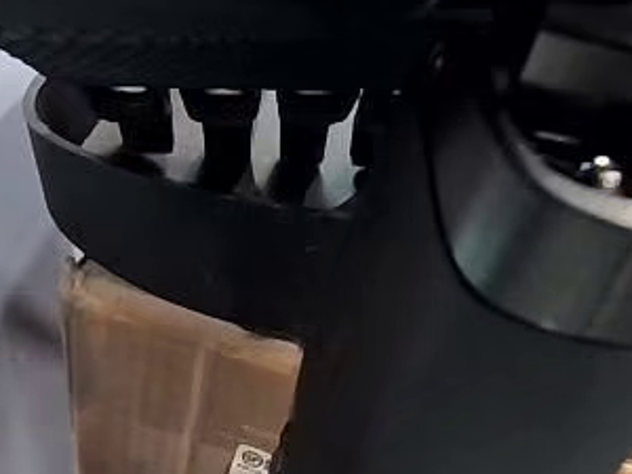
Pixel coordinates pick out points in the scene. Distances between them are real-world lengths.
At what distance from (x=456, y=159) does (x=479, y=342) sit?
0.022m

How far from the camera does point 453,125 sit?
0.073 meters

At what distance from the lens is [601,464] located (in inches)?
3.37

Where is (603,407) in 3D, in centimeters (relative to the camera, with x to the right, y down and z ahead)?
(3.4, 2.0, 7.9)

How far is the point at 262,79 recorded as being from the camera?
8.3cm

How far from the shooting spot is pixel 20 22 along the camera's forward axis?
0.066m

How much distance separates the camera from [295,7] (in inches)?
2.51

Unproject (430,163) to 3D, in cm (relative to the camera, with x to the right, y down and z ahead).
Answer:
(1.4, -0.9, 7.6)

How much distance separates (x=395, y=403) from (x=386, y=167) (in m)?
0.032

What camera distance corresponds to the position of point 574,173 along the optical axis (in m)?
0.071

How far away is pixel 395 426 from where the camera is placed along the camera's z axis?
9.0 centimetres

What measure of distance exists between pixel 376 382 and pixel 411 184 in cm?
2.9

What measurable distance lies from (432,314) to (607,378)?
2.1 cm

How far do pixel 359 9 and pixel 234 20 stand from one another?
0.50 inches

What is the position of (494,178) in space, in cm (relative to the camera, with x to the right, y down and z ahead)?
(1.9, -0.6, 7.0)

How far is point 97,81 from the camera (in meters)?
0.089

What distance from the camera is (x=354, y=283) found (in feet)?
0.296
